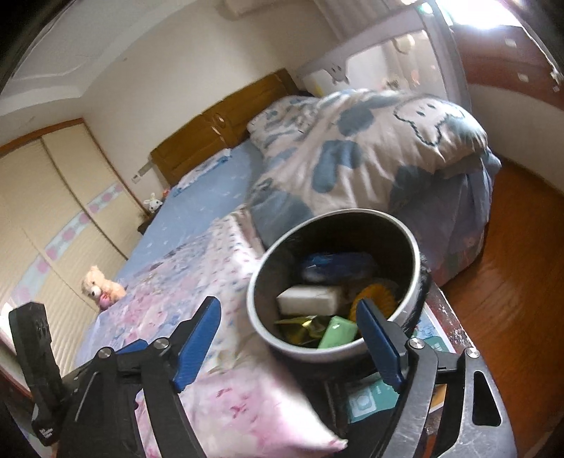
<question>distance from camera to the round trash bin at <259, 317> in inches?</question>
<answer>It's roughly 9.2 inches from the lens.</answer>
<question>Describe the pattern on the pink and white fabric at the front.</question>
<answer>Floral print</answer>
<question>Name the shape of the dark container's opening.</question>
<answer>Round</answer>
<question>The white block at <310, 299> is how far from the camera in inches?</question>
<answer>10.8 inches.</answer>
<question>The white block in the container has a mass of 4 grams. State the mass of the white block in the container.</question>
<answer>The white block has a mass of 4 grams.</answer>
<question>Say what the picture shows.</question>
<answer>A bedroom with a wooden headboard and patterned bedding, seen past dark gripper fingers, with a dark container of assorted items in the middle.</answer>
